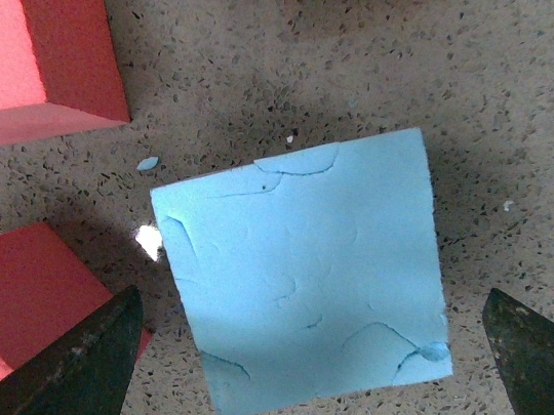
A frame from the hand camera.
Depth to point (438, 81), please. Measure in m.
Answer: 0.149 m.
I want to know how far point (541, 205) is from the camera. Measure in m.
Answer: 0.156 m.
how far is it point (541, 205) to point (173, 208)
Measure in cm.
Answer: 14.0 cm.
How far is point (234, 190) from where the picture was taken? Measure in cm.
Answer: 8.9 cm.
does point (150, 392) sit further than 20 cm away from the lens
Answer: No.
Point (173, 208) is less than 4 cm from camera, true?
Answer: No.
